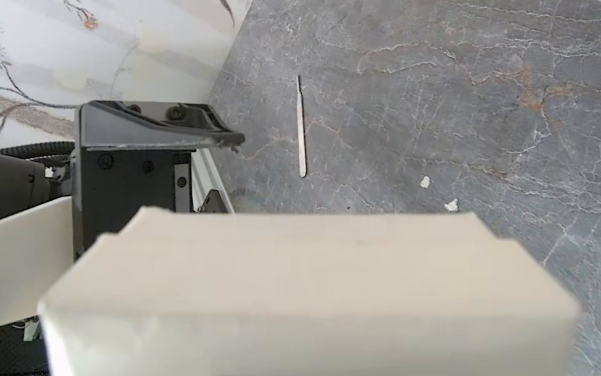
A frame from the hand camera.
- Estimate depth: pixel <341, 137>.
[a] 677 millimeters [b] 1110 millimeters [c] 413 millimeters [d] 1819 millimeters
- c
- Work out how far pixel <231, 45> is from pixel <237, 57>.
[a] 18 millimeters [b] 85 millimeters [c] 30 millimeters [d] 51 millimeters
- d
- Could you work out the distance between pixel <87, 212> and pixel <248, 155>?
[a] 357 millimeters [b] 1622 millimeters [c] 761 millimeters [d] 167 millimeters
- a
